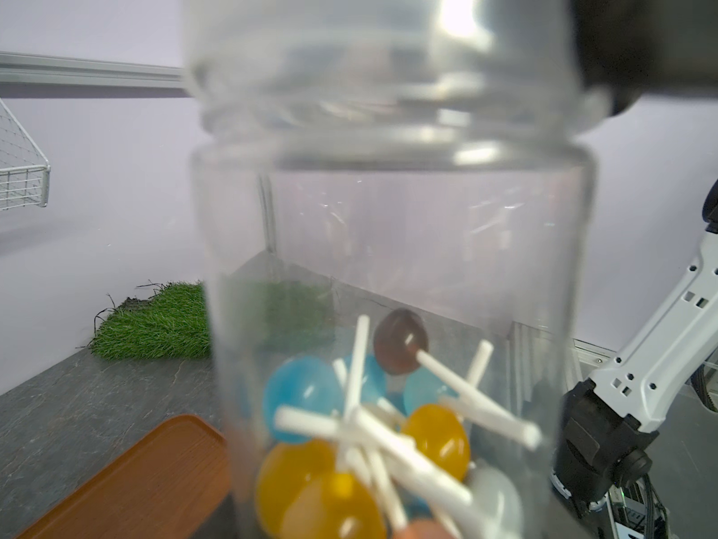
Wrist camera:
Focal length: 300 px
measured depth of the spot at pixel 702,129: 43.4 cm
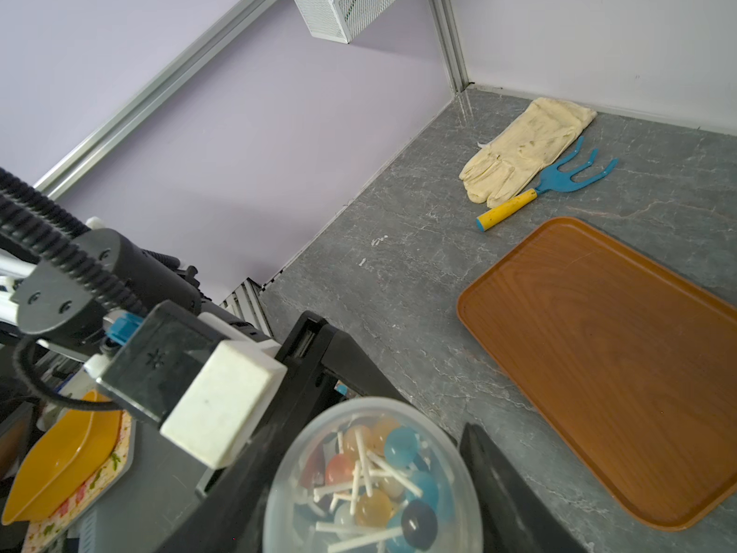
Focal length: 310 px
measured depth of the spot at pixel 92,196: 54.6 cm
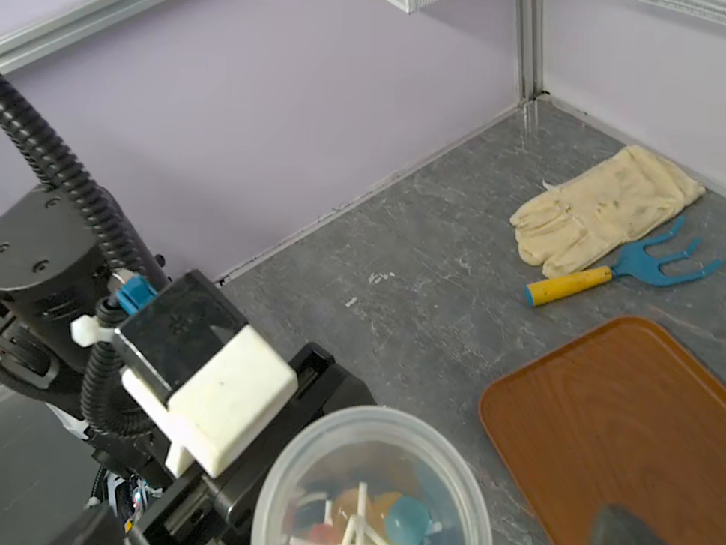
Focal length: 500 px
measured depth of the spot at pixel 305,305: 72.4 cm
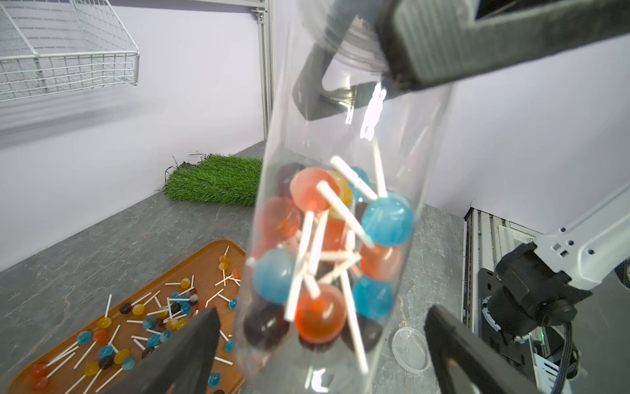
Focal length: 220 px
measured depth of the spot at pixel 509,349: 33.9 cm
